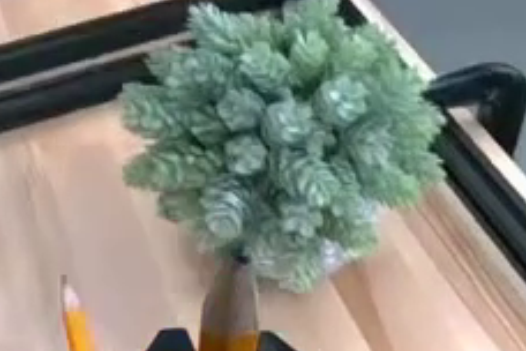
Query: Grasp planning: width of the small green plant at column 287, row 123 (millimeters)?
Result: 121
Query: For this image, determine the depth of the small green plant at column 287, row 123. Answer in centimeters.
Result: 32.5
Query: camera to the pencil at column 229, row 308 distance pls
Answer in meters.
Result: 0.094
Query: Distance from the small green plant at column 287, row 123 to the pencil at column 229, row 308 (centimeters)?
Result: 24.2
